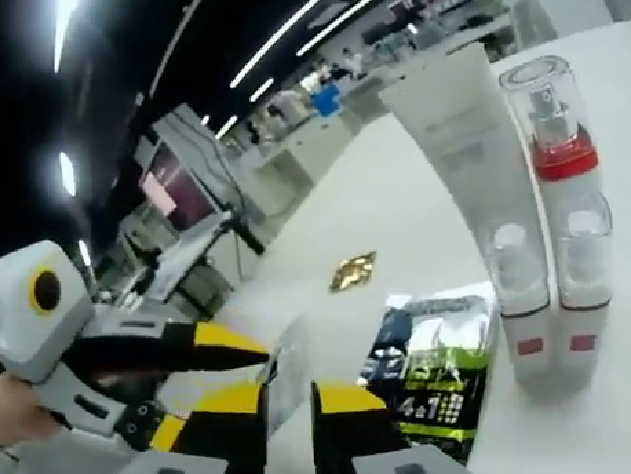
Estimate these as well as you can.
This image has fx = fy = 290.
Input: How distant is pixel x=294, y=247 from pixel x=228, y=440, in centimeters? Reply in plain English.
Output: Pixel x=294, y=247 lies at a distance from pixel x=228, y=440 of about 55.4 cm.
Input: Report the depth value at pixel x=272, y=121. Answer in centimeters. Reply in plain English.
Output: Seen from the camera, pixel x=272, y=121 lies at a depth of 440.1 cm.
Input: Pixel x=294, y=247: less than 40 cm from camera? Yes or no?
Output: no
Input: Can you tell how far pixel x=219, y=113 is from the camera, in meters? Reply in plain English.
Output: In camera coordinates, pixel x=219, y=113 has a depth of 4.779 m.
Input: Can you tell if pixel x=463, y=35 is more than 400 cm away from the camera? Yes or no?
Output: no
